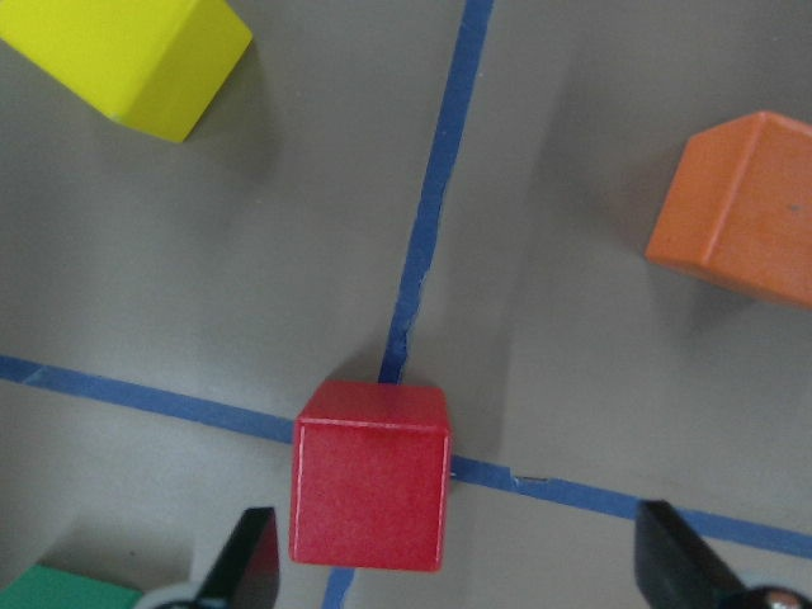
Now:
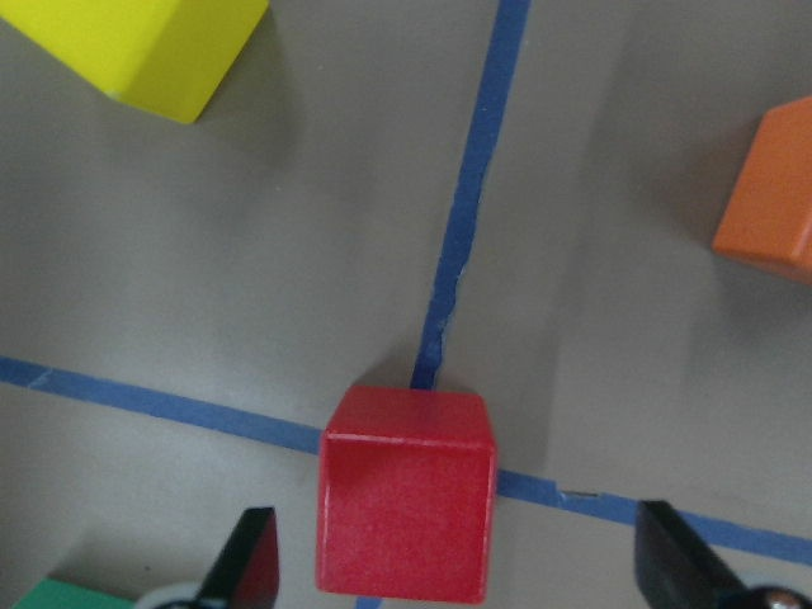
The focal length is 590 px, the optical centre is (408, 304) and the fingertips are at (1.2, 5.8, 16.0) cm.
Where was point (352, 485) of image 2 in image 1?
[322, 465]
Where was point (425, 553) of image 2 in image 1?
[388, 526]
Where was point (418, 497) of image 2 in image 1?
[381, 475]
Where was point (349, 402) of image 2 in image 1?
[321, 393]
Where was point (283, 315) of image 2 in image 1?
[262, 316]
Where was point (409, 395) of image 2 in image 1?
[376, 387]
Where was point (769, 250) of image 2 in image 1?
[687, 257]
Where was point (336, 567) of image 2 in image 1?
[308, 540]
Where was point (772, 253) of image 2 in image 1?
[689, 259]
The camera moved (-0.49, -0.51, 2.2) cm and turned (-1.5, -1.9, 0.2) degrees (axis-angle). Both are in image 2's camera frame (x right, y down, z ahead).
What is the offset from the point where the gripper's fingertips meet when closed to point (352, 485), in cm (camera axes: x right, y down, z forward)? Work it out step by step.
Same point in image 1: (322, 465)
Lens distortion: small
Without the rotation = (322, 465) rotated by (1.5, 1.9, -0.2) degrees = (343, 448)
Parallax in y = 448 − 485 = -37 px
Pixels from centre = 448 − 304 = 144 px
Depth = (focal length × move down − pixels from centre × move ahead) ÷ parallax = (590 × (-0.51) − 144 × 2.2) ÷ (-37) = (-300.9 − 316.8) ÷ (-37) = -617.7 ÷ (-37) = 16.7 cm
Right of the camera = (x − centre x) × depth ÷ focal length = (352 − 408) × 16.7 ÷ 590 = -1.6 cm
Down from the camera = (y − centre y) × depth ÷ focal length = (485 − 304) × 16.7 ÷ 590 = 5.1 cm
From the fingertips = (right, down, depth) − fingertips = (-1.6, 5.1, 16.7) − (1.2, 5.8, 16.0) = (-2.8, -0.7, 0.7) cm
Between the fingers? maybe
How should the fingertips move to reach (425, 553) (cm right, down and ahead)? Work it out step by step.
Same point in image 1: (388, 526)
Lens distortion: small
Without the rotation = (388, 526) rotated by (1.5, 1.9, -0.2) degrees = (408, 508)
Parallax in y = 508 − 553 = -45 px
Pixels from centre = 508 − 304 = 204 px
Depth = (focal length × move down − pixels from centre × move ahead) ÷ parallax = (590 × (-0.51) − 204 × 2.2) ÷ (-45) = (-300.9 − 448.8) ÷ (-45) = -749.7 ÷ (-45) = 16.7 cm
Right of the camera = (x − centre x) × depth ÷ focal length = (425 − 408) × 16.7 ÷ 590 = 0.5 cm
Down from the camera = (y − centre y) × depth ÷ focal length = (553 − 304) × 16.7 ÷ 590 = 7.0 cm
From the fingertips = (right, down, depth) − fingertips = (0.5, 7.0, 16.7) − (1.2, 5.8, 16.0) = (-0.7, 1.2, 0.7) cm
Between the fingers? maybe
